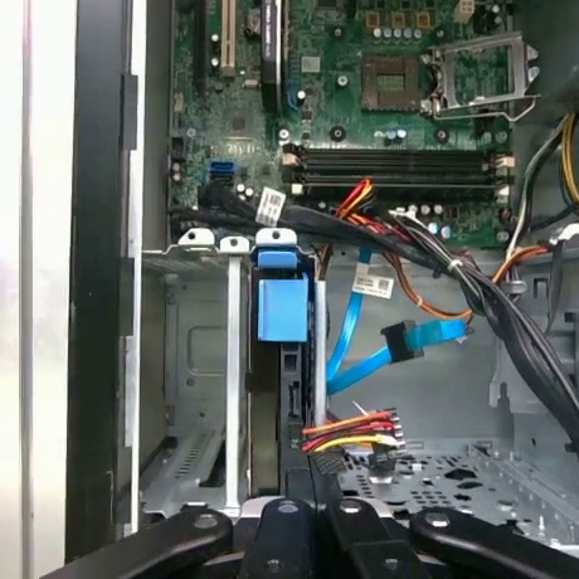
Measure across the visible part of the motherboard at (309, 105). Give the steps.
Physical size ≈ 23.5 cm
Opposite edges: (173, 102), (505, 111)
Apparent size = sqrt((505 - 173)^2 + (111 - 102)^2) = 332 px
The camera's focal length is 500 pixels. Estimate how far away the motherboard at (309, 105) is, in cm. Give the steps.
Distance from the camera = focal length * physical size / apparent size = 500 * 23.5 / 332 = 35.4 cm
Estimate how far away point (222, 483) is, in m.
0.250
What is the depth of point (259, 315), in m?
0.213
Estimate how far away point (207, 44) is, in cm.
35.6
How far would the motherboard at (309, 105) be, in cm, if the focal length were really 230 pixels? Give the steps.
Distance from the camera = focal length * physical size / apparent size = 230 * 23.5 / 332 = 16.3 cm
